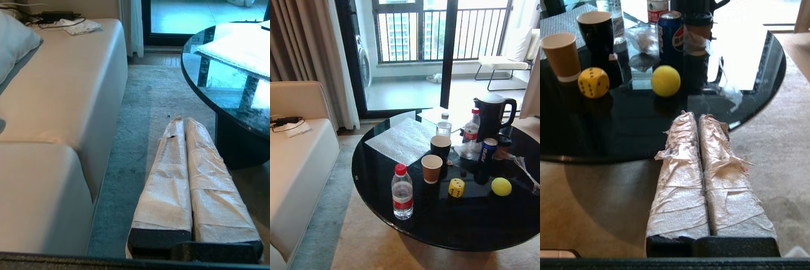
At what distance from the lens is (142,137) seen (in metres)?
1.186

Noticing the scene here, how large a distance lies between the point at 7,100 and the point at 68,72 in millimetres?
184

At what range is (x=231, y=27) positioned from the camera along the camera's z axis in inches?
38.98

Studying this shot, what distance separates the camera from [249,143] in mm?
872

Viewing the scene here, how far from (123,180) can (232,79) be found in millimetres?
580

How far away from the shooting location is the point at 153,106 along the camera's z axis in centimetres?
137.5

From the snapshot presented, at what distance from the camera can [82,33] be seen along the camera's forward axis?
0.964 m

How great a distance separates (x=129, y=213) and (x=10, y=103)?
1.723 feet

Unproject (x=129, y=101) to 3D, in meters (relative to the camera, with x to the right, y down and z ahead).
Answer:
(-0.026, -0.196, 1.430)

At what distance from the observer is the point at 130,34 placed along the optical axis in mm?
1692

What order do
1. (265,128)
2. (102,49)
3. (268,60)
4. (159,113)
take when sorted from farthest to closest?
(159,113), (102,49), (268,60), (265,128)

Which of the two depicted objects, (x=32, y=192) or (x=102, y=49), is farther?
(x=102, y=49)

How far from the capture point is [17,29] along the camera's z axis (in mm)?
794

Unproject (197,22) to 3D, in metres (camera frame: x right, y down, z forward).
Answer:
(0.557, -1.003, 2.115)

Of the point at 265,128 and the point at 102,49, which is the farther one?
the point at 102,49

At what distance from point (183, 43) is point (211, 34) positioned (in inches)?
43.04

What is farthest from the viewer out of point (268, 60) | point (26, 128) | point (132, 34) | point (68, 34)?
point (132, 34)

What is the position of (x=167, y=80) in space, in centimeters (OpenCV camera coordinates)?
(21.4, -35.0, 156.9)

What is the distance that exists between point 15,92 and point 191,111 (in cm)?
88.7

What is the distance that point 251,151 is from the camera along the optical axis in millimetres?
919

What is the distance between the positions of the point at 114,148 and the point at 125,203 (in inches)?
12.10

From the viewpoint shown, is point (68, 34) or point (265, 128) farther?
point (68, 34)

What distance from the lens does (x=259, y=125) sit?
0.527 m
